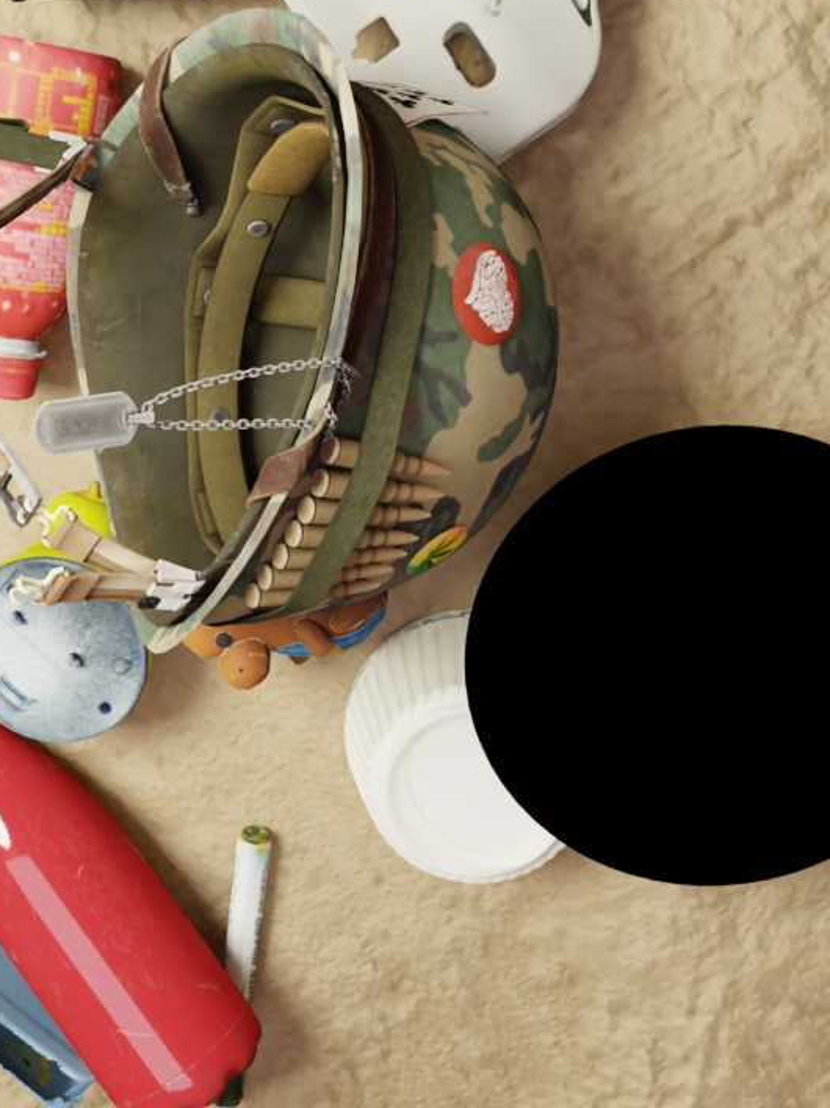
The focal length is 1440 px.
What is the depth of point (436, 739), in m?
0.575
